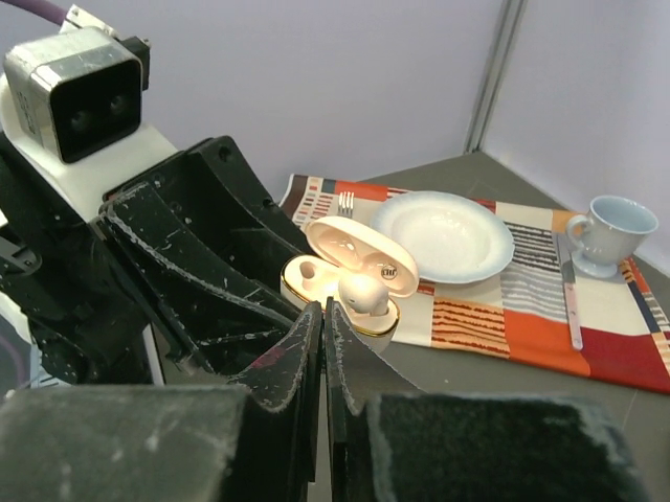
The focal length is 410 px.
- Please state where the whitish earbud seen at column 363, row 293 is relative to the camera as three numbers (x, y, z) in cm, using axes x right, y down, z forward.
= 1.1, 1.4, 15.3
